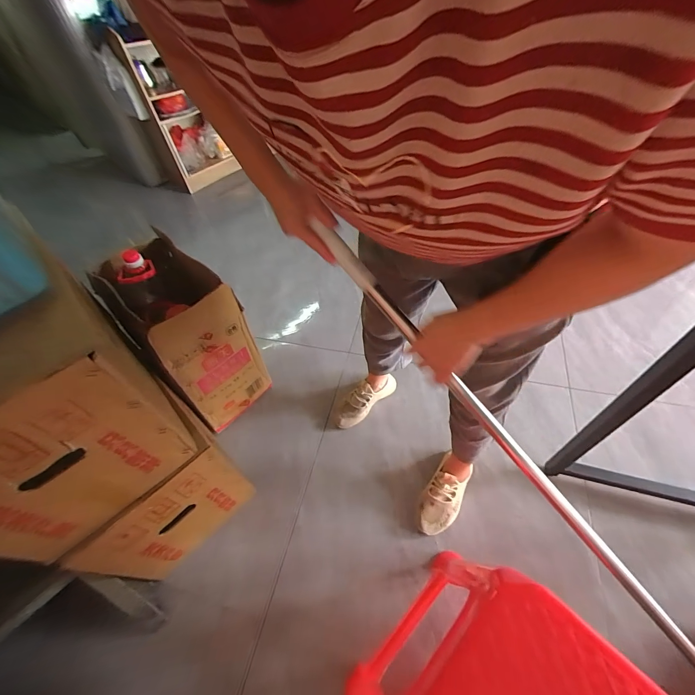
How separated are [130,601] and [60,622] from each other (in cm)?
13.9

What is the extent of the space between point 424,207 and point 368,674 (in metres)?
0.821

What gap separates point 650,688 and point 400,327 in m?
0.499

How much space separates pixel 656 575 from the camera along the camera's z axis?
76.9cm

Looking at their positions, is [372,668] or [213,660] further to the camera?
[213,660]

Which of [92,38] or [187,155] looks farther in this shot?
[187,155]

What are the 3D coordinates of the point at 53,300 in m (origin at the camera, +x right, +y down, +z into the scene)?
(-0.481, -0.077, 0.546)

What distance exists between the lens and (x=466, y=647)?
387 millimetres

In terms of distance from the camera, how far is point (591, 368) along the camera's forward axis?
1.129m

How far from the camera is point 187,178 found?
6.700 ft

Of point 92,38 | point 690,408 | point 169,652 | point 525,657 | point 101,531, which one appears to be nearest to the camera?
point 525,657

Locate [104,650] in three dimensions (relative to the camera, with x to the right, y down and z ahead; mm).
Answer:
(-577, 719, 792)

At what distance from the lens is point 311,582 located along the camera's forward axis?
2.754 ft

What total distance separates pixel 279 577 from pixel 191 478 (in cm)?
36.8

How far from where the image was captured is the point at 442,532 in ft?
2.880

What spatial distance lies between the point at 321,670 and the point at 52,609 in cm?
60.7

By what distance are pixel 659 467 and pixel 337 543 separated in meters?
0.927

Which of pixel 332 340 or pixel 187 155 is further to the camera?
pixel 187 155

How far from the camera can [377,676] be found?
0.598 metres

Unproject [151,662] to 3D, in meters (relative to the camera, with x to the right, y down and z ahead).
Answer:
(-0.433, 0.695, 0.736)

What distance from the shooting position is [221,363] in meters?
0.947

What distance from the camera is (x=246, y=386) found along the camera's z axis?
3.611 ft

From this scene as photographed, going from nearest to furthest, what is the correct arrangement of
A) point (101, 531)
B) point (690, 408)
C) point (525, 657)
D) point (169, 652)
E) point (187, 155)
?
point (525, 657)
point (101, 531)
point (169, 652)
point (690, 408)
point (187, 155)
